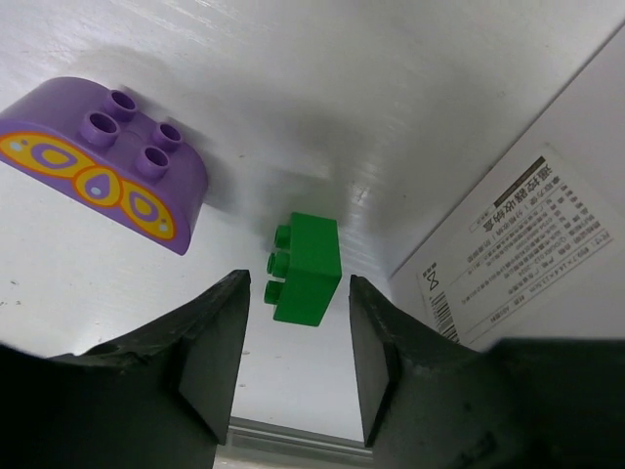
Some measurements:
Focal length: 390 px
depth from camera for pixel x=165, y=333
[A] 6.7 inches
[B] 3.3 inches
B
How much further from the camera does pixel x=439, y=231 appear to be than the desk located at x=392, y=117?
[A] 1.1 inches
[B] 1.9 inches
A
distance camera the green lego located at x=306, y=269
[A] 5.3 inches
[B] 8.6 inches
A
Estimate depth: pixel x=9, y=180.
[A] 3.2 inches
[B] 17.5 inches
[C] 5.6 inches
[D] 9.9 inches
C
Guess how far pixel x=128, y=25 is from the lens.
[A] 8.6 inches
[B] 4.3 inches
B
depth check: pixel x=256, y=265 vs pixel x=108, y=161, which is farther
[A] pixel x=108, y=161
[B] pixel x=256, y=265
B
